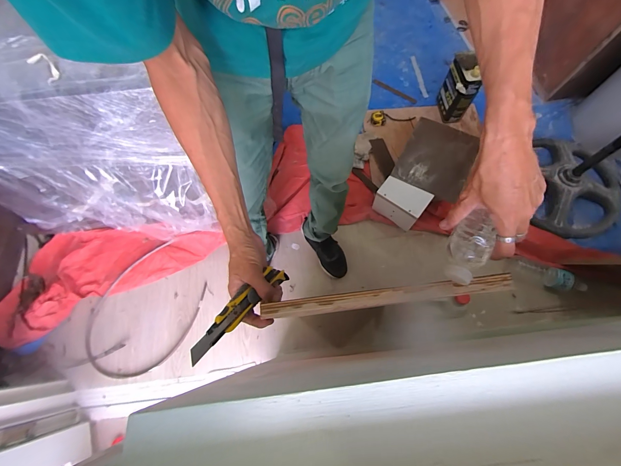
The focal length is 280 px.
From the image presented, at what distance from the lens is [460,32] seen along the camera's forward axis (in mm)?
1566

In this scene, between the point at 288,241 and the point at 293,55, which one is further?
the point at 288,241

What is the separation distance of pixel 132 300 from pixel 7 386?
471 millimetres

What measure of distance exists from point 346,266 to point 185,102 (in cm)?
86.2

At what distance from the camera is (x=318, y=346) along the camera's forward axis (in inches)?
41.03

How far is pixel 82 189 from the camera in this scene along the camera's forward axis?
0.757 meters

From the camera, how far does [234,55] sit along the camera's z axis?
1.378 ft

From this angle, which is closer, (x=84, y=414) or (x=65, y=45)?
(x=65, y=45)

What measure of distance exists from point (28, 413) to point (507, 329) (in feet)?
5.284

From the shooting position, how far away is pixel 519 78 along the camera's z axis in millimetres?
289

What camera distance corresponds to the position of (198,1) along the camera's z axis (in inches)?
14.63

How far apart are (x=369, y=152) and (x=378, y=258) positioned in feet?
1.620

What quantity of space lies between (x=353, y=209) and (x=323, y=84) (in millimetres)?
737

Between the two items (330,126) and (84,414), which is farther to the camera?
(84,414)

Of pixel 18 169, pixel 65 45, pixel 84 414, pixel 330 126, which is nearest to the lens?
pixel 65 45

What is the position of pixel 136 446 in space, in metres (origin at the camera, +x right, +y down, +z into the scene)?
(-0.116, 0.143, 0.187)

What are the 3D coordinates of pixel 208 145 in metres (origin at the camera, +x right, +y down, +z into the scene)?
(-0.140, -0.120, 0.385)

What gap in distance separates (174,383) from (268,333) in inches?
15.33

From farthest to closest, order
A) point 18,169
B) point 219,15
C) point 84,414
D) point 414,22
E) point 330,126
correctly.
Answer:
point 414,22, point 84,414, point 18,169, point 330,126, point 219,15

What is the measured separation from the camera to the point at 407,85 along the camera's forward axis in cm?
146.2

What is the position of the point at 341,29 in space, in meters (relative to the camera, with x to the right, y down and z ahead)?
(0.046, -0.304, 0.419)

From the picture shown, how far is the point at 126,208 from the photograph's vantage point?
88.2 centimetres

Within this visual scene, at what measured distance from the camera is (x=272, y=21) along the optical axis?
32.6 centimetres
